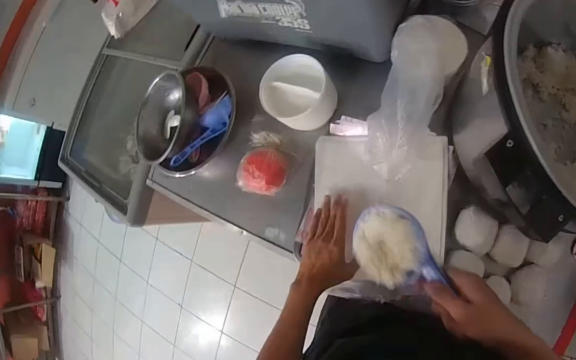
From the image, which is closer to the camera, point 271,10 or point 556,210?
point 556,210

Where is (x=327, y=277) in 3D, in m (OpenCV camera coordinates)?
(0.064, 0.165, 0.503)

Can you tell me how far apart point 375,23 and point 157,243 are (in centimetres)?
169.2

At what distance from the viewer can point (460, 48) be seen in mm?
433

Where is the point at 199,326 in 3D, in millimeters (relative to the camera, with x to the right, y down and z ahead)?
(-554, 821, 1610)

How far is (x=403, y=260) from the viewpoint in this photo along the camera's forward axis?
33.0 centimetres

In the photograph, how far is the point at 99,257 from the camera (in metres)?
1.912

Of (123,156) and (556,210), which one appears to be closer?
(556,210)

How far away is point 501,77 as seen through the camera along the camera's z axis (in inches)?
9.83

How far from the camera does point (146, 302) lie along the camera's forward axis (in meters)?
1.743

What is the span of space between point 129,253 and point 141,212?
1.255m

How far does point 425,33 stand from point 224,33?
50.5cm

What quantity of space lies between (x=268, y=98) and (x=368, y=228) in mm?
325

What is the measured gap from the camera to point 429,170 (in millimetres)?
531

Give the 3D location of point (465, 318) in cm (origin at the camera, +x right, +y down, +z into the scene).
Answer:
(18.8, 15.2, 27.1)

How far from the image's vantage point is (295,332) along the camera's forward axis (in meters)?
0.456

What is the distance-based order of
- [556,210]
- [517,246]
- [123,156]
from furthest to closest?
1. [123,156]
2. [517,246]
3. [556,210]

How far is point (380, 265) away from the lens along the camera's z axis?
0.349 metres

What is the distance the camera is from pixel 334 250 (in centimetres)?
51.2

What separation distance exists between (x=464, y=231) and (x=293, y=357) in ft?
1.221

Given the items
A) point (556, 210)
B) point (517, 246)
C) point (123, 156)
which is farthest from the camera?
point (123, 156)

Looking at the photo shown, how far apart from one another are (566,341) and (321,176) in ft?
2.191

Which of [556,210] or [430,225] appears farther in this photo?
[430,225]
